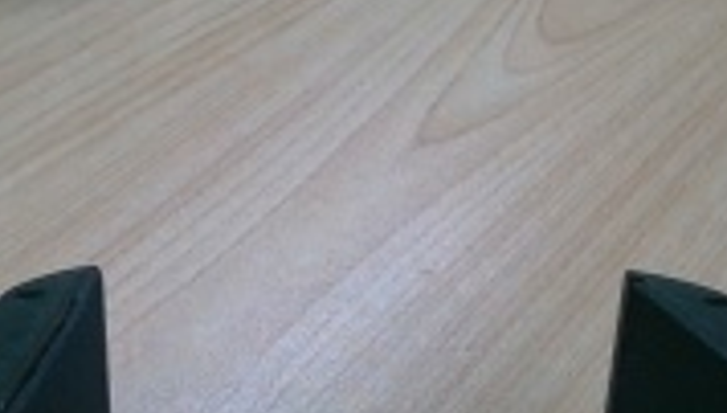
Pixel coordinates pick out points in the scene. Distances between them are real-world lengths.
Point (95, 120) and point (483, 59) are 3.4 in apart.
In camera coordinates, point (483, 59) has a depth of 8.0 in.
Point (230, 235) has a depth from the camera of 6.4 in.
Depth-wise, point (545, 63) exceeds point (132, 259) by 1.9 in.
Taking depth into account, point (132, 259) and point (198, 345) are 0.9 in apart.
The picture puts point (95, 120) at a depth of 7.1 in.
